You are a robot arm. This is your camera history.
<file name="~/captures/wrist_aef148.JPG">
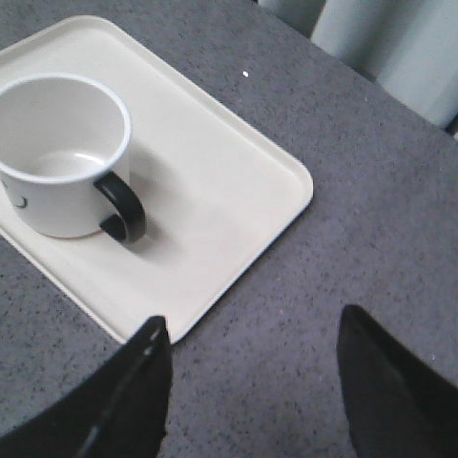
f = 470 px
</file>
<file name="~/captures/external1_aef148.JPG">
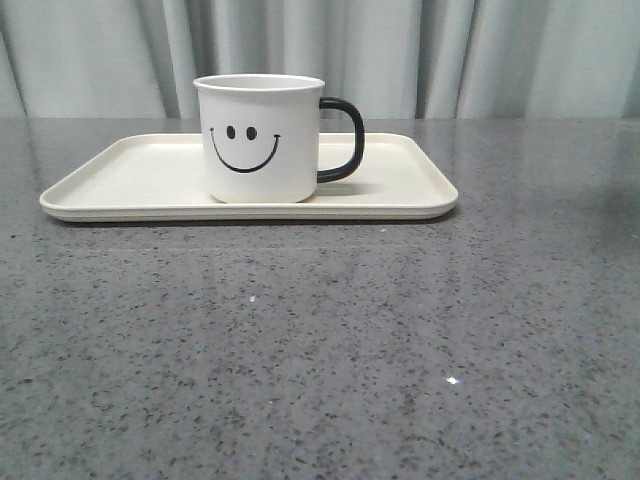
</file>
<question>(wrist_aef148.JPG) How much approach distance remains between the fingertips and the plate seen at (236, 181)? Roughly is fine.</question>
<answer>Around 0.30 m forward.</answer>
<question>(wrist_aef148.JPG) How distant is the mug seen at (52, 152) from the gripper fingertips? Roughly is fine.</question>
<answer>Close to 0.32 m.</answer>
